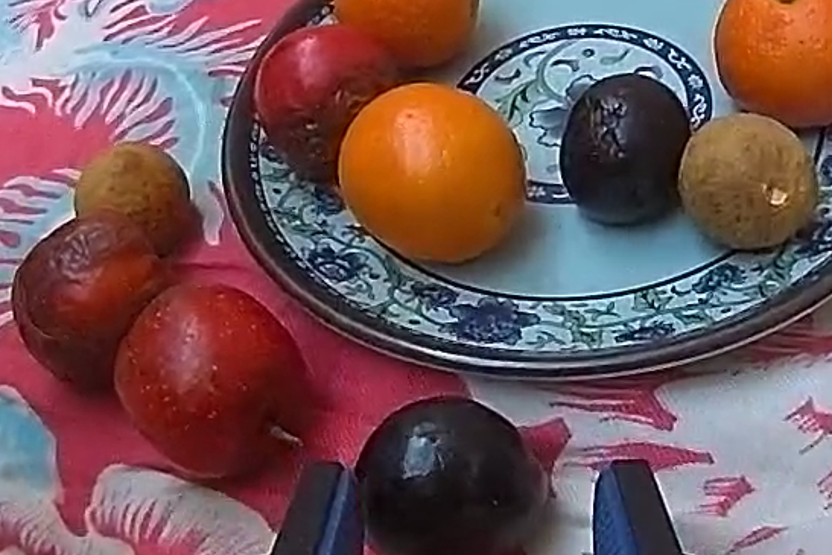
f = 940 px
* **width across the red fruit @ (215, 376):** 3.2 cm
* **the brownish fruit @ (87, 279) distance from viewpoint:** 15.9 cm
